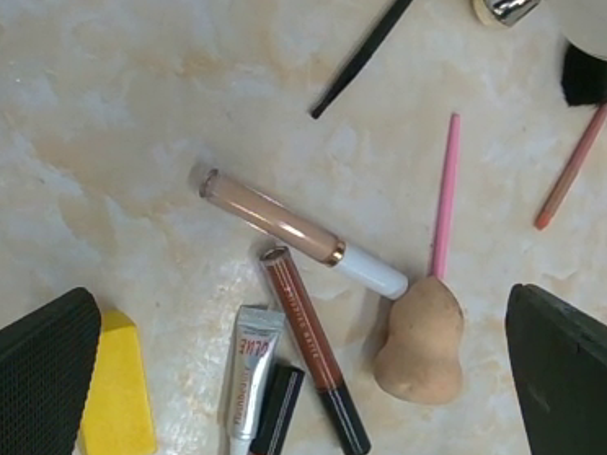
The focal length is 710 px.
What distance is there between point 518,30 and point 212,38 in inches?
6.39

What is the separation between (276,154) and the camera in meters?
0.29

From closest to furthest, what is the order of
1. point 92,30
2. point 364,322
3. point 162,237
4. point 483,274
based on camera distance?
point 92,30 < point 162,237 < point 364,322 < point 483,274

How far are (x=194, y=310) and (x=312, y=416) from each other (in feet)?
0.26

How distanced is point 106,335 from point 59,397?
0.400ft

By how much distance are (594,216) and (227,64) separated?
23.0 centimetres

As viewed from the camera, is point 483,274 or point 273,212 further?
point 483,274

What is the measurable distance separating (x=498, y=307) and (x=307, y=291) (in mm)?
114

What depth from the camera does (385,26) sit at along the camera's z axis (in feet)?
1.01

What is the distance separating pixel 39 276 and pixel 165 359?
0.06 meters

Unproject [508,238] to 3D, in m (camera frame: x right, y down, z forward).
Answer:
(0.105, 0.006, 0.362)

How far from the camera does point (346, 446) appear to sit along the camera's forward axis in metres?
0.32

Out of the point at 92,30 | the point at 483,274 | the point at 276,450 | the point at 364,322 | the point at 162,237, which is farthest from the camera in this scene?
the point at 483,274

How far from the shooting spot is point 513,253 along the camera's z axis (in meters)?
0.36

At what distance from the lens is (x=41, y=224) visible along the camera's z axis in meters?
0.25

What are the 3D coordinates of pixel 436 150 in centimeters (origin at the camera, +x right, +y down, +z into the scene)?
(6.3, -3.6, 33.3)

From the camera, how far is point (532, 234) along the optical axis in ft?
1.21

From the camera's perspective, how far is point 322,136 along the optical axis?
0.30 meters

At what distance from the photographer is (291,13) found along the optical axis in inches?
11.37

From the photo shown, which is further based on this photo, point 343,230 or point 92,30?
point 343,230

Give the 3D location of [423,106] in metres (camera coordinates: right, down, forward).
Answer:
(0.056, -0.056, 0.326)

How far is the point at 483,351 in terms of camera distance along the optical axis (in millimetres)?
363

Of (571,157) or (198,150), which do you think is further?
(571,157)
